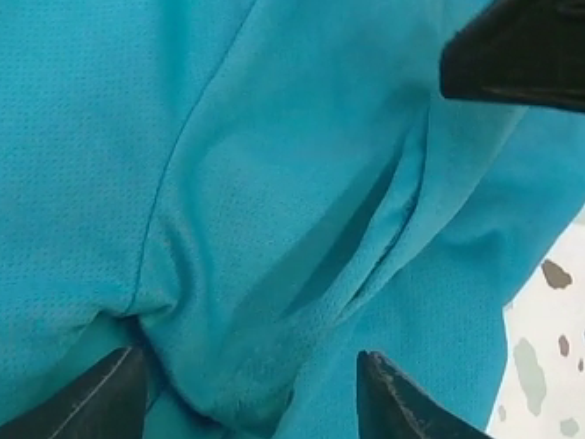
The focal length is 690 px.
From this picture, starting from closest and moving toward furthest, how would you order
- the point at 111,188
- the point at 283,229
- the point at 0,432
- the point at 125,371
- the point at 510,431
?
the point at 0,432
the point at 125,371
the point at 111,188
the point at 283,229
the point at 510,431

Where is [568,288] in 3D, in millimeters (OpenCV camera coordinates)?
(113, 29, 280)

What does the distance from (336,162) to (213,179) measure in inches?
1.67

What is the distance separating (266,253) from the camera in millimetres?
181

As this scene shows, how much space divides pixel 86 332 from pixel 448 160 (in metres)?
0.127

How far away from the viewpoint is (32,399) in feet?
0.486

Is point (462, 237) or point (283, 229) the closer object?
point (283, 229)

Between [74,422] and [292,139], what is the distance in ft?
0.387

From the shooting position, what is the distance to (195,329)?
0.166 metres

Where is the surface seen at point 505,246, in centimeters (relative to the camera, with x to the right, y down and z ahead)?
(7.4, 1.0, 23.7)

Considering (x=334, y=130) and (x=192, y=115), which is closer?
(x=192, y=115)

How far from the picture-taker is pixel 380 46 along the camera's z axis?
0.749 feet

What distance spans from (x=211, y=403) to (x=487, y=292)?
4.23 inches

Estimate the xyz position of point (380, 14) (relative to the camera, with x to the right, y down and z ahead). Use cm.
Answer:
(2.9, -6.8, 23.2)

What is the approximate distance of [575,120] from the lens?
0.926ft

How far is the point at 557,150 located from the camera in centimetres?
26.9

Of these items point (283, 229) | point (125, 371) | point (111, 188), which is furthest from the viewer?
point (283, 229)

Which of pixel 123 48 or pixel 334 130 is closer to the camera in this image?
pixel 123 48

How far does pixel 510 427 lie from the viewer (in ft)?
0.788

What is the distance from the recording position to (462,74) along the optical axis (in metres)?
0.182

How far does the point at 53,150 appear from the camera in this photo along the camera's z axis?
6.36 inches

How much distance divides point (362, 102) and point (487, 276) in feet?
0.234

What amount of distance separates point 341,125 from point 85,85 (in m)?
0.078
